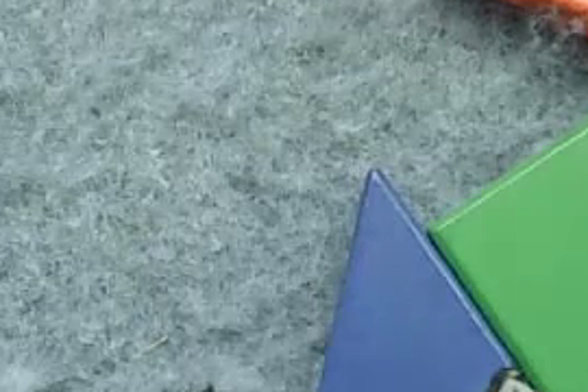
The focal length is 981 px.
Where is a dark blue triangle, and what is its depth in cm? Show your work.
Location: (393, 343)
Opposite edges: (334, 320), (512, 361)
Span in pixels = sqrt((512 - 334)^2 + (361 - 320)^2) = 183 px
Physical span: about 2.6 cm
Depth = focal length * physical span / span in pixels = 981 * 2.6 / 183 = 13.9 cm
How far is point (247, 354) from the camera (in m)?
0.158
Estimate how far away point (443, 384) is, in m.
0.139
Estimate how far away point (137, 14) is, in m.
0.173
